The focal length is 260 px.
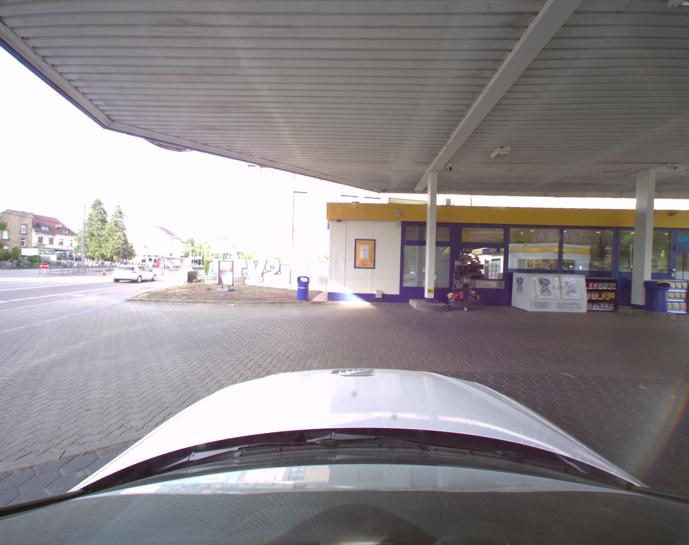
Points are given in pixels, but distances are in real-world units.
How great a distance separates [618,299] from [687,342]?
441 centimetres

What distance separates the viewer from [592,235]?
1113 centimetres

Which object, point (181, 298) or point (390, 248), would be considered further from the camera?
point (181, 298)

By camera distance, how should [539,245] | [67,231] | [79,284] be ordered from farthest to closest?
[67,231] → [79,284] → [539,245]

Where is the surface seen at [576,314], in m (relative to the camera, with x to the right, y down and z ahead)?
(6.99, 1.32, 7.91)

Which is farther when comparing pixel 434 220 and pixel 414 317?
pixel 434 220

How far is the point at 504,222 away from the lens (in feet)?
29.8

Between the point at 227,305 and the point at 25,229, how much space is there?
8868cm

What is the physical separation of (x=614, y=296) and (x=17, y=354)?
15420mm

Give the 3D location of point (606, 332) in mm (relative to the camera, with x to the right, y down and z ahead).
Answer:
(5989, 1418, 6008)

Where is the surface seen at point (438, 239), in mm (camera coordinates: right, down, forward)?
(3235, -1105, 9313)

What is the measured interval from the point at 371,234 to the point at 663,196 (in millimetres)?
12099

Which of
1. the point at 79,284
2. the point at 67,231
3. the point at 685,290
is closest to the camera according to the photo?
the point at 685,290

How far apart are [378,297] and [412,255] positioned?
196 centimetres

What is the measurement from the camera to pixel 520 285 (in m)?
8.69

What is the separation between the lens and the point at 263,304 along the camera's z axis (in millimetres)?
9505

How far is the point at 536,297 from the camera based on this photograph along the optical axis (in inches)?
324

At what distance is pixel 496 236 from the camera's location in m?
12.1

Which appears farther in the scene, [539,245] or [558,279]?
[539,245]

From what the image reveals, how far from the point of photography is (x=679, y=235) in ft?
34.2

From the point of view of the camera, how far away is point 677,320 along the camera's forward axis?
7.29m

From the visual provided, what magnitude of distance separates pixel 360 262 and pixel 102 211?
84.9 metres

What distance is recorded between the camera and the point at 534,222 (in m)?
9.06
